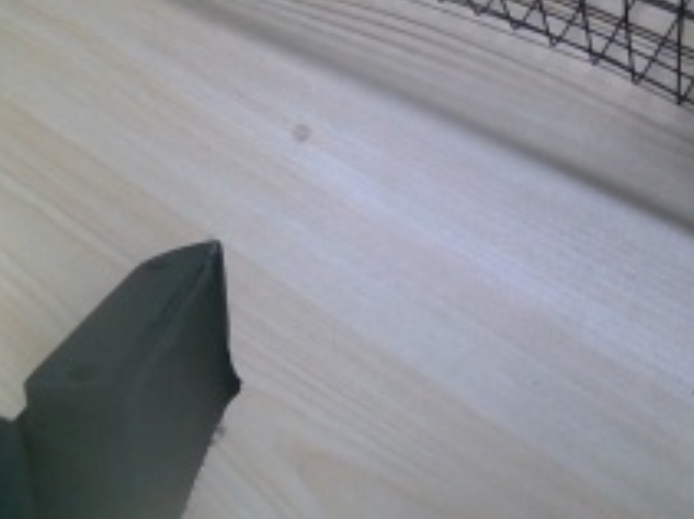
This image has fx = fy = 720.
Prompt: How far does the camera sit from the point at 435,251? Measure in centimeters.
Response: I'd say 19.9 centimeters.

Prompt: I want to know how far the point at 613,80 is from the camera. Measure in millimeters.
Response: About 193 millimeters from the camera.

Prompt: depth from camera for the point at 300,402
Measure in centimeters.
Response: Roughly 20.1 centimeters.

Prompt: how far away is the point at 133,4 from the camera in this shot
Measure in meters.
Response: Maybe 0.278 meters.

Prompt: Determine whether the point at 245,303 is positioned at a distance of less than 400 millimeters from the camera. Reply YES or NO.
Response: YES

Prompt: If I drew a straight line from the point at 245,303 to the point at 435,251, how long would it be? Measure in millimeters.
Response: ~60 millimeters

